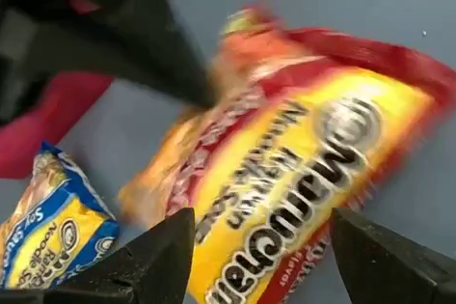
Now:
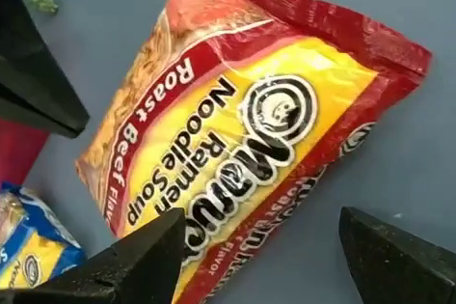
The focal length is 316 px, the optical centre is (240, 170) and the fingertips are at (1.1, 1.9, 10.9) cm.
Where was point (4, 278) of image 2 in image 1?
[36, 236]
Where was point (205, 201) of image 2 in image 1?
[283, 210]
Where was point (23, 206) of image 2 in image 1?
[64, 170]
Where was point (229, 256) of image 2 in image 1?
[298, 266]
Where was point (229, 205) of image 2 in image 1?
[306, 213]
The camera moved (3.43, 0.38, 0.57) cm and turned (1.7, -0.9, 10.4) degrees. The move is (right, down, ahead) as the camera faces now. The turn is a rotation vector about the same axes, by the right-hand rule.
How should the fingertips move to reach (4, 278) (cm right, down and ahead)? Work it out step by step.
In image 1: (36, 236)
Lens distortion: small
With the camera's turn undone = (36, 236) rotated by (-1.7, 0.9, -10.4) degrees = (57, 280)
Disparity in x = 57 - 4 = 53 px
Pixels from centre = 57 - 240 = -183 px
Depth = (focal length * move right - pixels from centre * move ahead) / disparity = (316 * 3.43 - (-183) * 0.57) / 53 = (1083.88 - (-104.31)) / 53 = 1188.19 / 53 = 22.4 cm
Right of the camera ~ -17.0 cm
Down from the camera ~ 7.7 cm
From the fingertips = (right, down, depth) - fingertips = (-17.0, 7.7, 22.4) - (1.1, 1.9, 10.9) = (-18.1, 5.8, 11.5) cm
Between the fingers? no
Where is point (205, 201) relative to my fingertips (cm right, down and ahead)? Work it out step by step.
In image 1: (283, 210)
Lens distortion: small
With the camera's turn undone = (283, 210) rotated by (-1.7, 0.9, -10.4) degrees = (296, 211)
Disparity in x = 296 - 205 = 91 px
Pixels from centre = 296 - 240 = 56 px
Depth = (focal length * move right - pixels from centre * move ahead) / disparity = (316 * 3.43 - 56 * 0.57) / 91 = (1083.88 - 31.92) / 91 = 1051.96 / 91 = 11.6 cm
Right of the camera = (x - centre x) * depth / focal length = (205 - 240) * 11.6 / 316 = -1.3 cm
Down from the camera = (y - centre y) * depth / focal length = (201 - 170) * 11.6 / 316 = 1.1 cm
From the fingertips = (right, down, depth) - fingertips = (-1.3, 1.1, 11.6) - (1.1, 1.9, 10.9) = (-2.4, -0.8, 0.7) cm
Between the fingers? maybe
